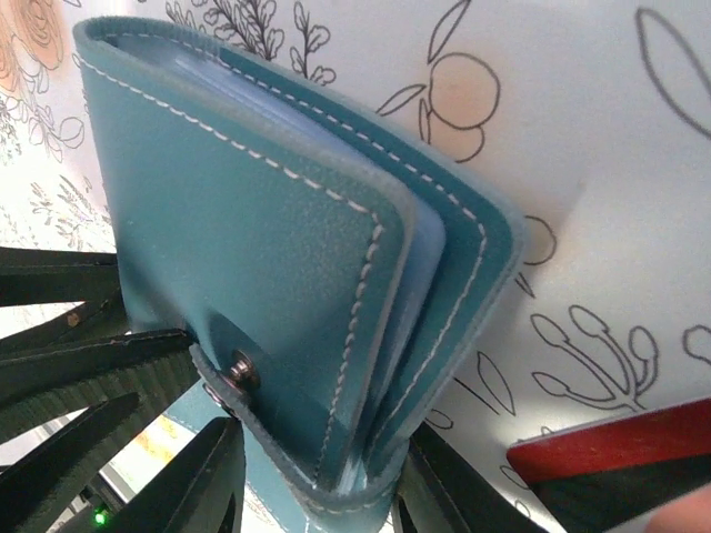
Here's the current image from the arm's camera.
Input: Please give distance of the surface at (697, 178) from the surface at (16, 31). Tell me briefly.
Output: Straight line: 16.2 cm.
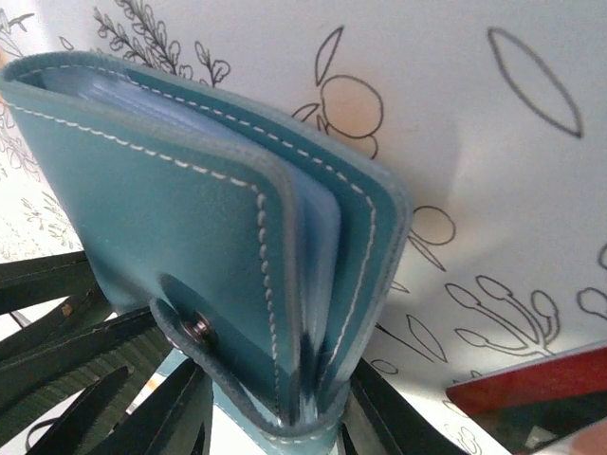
Input: Please give distance of the surface at (184, 383) from the surface at (195, 44). Tell me briefly.
Output: Straight line: 6.0 cm.
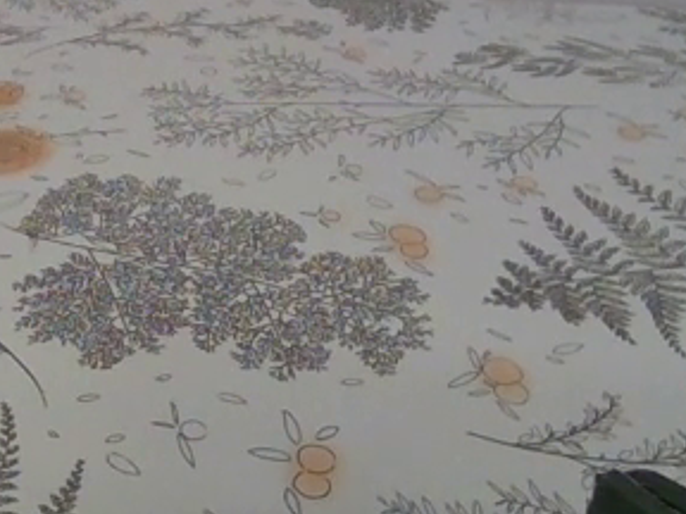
Input: Please give distance of the surface at (113, 186) from the surface at (227, 148). Tell me briefly.
Output: Straight line: 4.7 cm.
